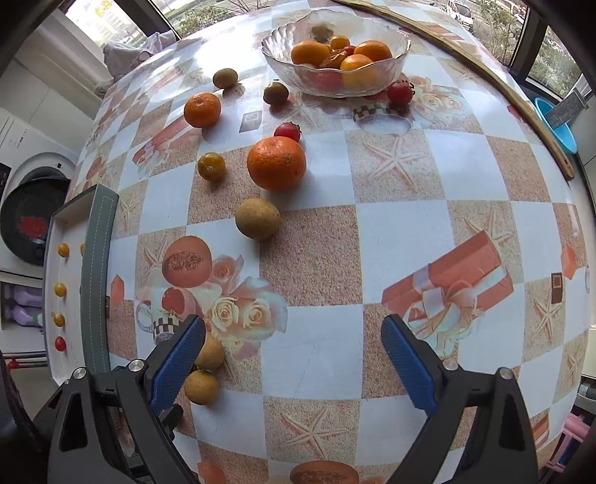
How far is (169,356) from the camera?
73 millimetres

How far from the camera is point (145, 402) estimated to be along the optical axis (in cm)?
4.9

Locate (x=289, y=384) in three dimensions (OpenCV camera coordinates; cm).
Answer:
(-0.1, 8.4, 13.2)

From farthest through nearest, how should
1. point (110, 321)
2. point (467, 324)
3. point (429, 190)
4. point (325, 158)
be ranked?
point (110, 321), point (325, 158), point (429, 190), point (467, 324)

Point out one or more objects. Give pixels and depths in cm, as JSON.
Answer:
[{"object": "large dimpled orange", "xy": [276, 163], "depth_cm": 12.7}, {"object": "red tomato", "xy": [399, 91], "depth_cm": 13.3}]

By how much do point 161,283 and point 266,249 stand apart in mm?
98

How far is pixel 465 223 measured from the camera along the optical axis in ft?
0.40

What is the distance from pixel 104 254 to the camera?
0.627 ft

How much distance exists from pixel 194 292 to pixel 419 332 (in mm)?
157

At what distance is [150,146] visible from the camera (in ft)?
0.69

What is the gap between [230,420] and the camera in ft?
0.44

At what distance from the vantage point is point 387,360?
12.0cm

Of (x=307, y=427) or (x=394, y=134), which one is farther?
(x=394, y=134)

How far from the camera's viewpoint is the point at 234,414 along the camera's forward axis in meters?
0.14

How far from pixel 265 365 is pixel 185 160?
190 mm

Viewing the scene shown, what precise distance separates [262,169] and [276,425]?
0.559 ft

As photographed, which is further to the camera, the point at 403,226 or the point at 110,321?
the point at 110,321

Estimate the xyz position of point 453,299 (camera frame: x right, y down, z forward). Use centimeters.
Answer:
(10.1, 2.9, 11.6)
